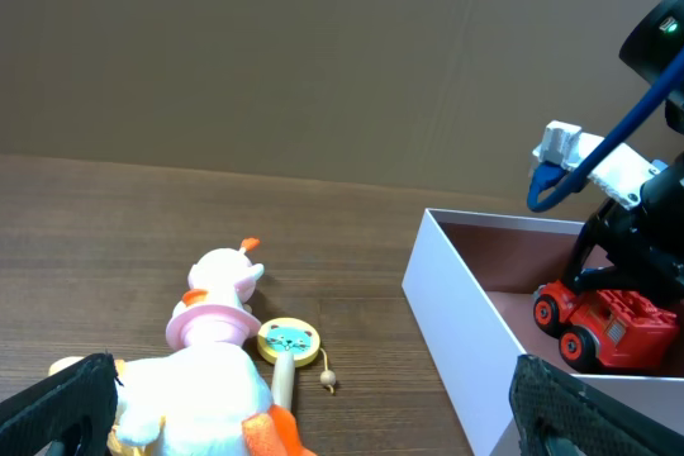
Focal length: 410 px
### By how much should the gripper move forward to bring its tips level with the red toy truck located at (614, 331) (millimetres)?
187

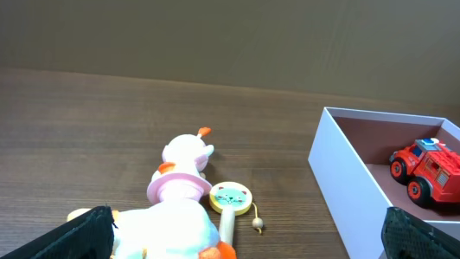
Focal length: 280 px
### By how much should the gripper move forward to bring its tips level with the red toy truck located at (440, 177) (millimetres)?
205

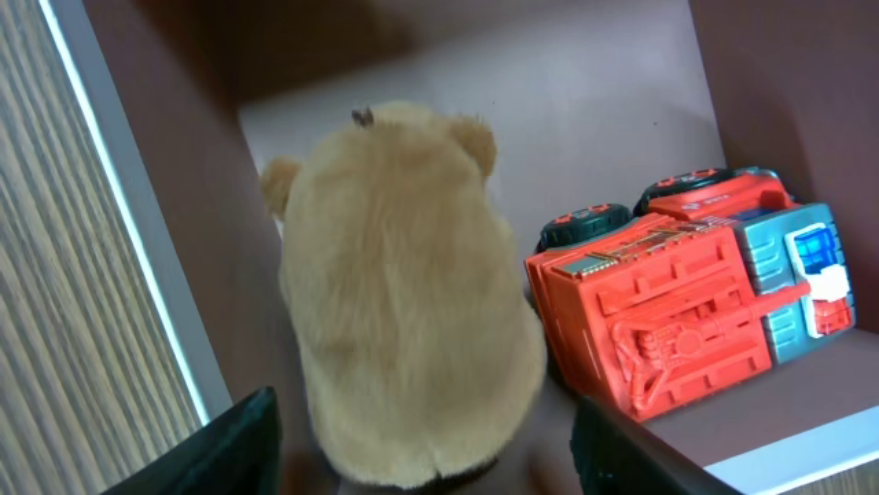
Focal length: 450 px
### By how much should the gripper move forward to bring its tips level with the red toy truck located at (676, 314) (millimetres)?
30

